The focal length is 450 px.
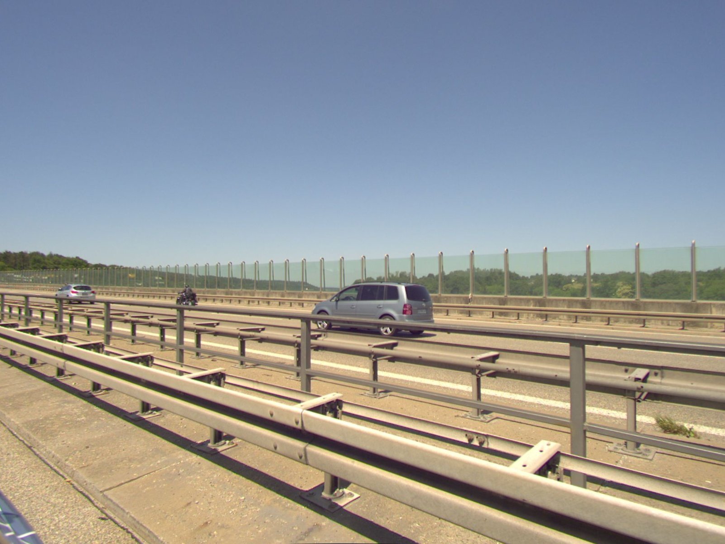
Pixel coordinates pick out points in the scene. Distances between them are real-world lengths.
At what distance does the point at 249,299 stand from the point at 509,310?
28.1 m

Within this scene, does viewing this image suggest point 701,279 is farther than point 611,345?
Yes

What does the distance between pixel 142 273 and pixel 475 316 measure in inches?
1964

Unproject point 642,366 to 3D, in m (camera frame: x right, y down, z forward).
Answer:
(5.59, 1.83, 9.24)

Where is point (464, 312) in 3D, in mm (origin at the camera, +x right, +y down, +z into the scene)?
(2631, 1009, 11854)

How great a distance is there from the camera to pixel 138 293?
5278cm

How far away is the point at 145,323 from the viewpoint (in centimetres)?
901

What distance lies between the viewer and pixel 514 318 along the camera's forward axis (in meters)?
12.2

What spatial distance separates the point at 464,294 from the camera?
12021 mm

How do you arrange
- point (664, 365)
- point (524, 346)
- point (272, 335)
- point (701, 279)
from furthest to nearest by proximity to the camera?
point (701, 279)
point (524, 346)
point (664, 365)
point (272, 335)

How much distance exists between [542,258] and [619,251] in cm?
338

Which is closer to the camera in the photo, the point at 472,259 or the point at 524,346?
the point at 524,346

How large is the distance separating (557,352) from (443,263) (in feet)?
51.9

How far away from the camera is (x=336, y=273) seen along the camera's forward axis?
105 feet

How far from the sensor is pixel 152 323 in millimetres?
8802

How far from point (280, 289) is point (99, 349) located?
27.4m

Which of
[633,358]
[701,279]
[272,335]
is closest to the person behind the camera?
[272,335]

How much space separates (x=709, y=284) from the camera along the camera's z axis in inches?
744

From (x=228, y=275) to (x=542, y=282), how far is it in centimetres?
2775

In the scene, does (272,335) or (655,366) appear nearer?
(272,335)

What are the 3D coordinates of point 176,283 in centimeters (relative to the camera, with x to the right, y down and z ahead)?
(-1984, 120, 4743)

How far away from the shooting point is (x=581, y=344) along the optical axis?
43.4 feet

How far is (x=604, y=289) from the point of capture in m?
21.4
